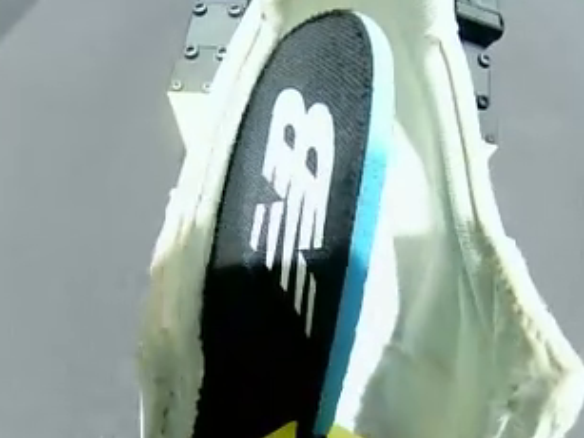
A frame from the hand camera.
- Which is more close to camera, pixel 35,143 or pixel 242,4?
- Pixel 242,4
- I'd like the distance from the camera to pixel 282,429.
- 96 mm
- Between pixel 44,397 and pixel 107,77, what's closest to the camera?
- Pixel 44,397
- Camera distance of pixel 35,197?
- 180 mm
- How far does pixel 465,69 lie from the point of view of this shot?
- 92 mm
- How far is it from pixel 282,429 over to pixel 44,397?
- 126 mm
